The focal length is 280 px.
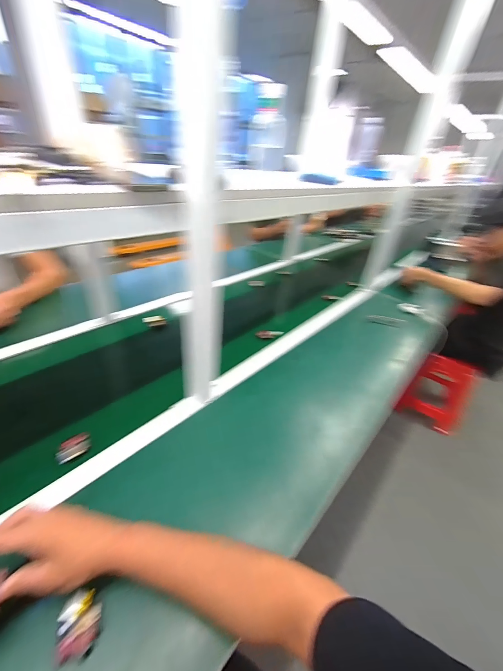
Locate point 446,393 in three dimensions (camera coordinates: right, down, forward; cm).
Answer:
(104.5, 30.9, 148.9)

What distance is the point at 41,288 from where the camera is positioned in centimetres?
86.8

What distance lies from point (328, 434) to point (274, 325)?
69.9cm

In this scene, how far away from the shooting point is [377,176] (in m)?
1.135

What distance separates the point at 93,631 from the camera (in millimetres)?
311

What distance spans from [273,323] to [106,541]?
42.14 inches

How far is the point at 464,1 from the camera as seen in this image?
2.485 feet

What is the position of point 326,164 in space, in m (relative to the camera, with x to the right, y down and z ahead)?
(0.334, -0.763, 1.239)

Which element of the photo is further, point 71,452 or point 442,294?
point 442,294

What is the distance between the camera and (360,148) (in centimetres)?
120.2

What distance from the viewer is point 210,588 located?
31.2 centimetres

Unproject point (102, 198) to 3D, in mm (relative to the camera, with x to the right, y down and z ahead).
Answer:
(-179, -164, 334)

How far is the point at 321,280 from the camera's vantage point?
161.0 centimetres

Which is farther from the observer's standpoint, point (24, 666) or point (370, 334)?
point (370, 334)

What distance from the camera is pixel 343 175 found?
1.196m

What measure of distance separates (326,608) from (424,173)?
193.3cm

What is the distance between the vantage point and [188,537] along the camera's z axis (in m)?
0.344

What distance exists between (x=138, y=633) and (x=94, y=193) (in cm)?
50.8

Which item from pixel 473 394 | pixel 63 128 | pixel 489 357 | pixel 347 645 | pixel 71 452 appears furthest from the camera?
pixel 473 394

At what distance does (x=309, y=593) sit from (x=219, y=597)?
99 millimetres

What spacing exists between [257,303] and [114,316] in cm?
63.2

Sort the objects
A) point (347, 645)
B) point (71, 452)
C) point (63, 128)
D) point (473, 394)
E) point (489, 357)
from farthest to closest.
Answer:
1. point (473, 394)
2. point (489, 357)
3. point (63, 128)
4. point (71, 452)
5. point (347, 645)
